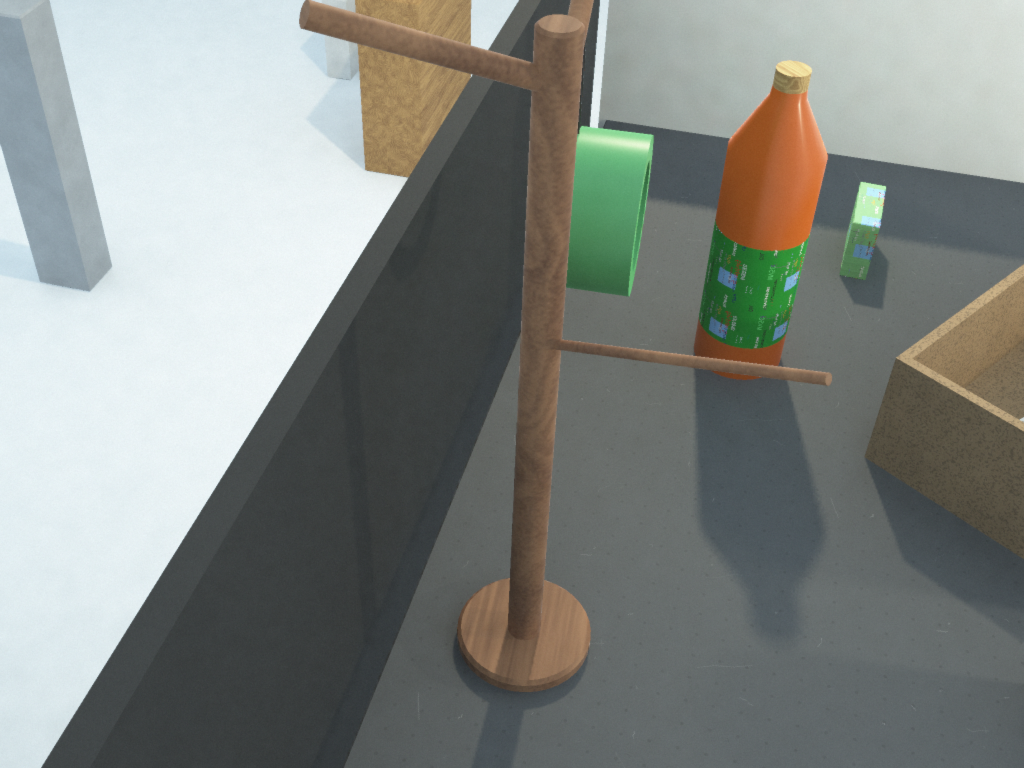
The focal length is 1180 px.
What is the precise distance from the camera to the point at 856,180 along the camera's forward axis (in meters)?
1.463

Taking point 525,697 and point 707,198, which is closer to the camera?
point 525,697

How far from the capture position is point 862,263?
1291 millimetres

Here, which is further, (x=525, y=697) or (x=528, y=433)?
(x=525, y=697)

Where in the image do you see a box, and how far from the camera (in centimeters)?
(863, 231), 126.6 centimeters

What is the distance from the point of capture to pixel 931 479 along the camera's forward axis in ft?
3.424

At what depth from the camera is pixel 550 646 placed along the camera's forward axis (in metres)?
0.906

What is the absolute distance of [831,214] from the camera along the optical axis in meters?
1.403

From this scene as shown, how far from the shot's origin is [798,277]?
1.115 m

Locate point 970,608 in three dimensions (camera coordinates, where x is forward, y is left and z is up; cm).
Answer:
(96.3, -37.4, -18.3)

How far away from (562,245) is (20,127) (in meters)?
2.145

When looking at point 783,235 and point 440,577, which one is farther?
point 783,235

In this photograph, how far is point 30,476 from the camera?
2.296 metres

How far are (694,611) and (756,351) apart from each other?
304mm

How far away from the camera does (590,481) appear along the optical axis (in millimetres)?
1059

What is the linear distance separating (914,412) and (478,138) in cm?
44.4

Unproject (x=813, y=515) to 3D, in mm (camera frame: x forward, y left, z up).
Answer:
(1036, -265, -115)

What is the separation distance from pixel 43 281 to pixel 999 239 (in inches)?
85.22
